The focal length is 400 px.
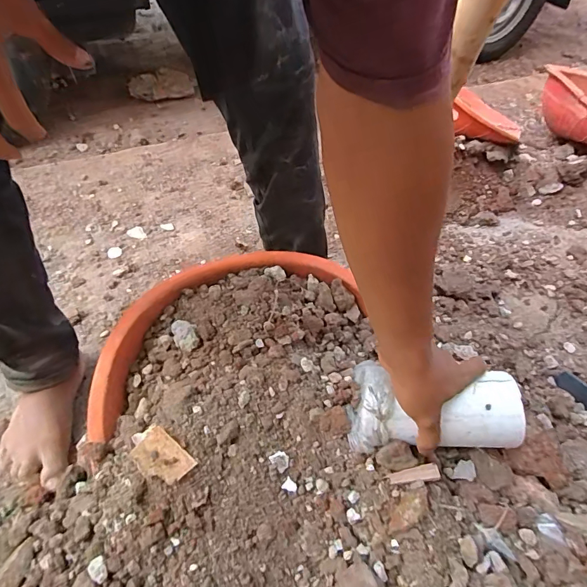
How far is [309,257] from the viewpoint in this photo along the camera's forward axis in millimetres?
618

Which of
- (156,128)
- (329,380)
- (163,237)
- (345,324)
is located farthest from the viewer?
(156,128)

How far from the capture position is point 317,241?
0.657 meters

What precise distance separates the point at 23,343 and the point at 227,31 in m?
0.465

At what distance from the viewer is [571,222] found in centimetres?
96.9

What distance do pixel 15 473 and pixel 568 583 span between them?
666 millimetres

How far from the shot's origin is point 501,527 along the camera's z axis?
16.87 inches

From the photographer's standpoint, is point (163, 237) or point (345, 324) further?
point (163, 237)

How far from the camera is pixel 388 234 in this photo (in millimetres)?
300

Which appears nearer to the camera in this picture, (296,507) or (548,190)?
(296,507)

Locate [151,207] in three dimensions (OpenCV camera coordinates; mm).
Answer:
(-373, -225, 1050)

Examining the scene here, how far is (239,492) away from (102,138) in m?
1.419

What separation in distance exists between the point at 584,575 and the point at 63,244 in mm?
1080

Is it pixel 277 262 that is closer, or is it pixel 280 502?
pixel 280 502

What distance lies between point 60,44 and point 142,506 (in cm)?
45.7

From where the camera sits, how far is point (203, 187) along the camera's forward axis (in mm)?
1115

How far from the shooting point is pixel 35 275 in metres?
0.511

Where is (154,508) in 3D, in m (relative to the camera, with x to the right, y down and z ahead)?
(-0.147, 0.227, 0.425)

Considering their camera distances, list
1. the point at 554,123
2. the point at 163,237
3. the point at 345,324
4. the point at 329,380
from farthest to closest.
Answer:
the point at 554,123
the point at 163,237
the point at 345,324
the point at 329,380

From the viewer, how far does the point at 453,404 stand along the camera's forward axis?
1.460ft

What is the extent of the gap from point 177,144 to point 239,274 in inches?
32.24

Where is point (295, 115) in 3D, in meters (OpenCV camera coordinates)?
(0.002, -0.206, 0.463)

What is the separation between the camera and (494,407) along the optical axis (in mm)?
437
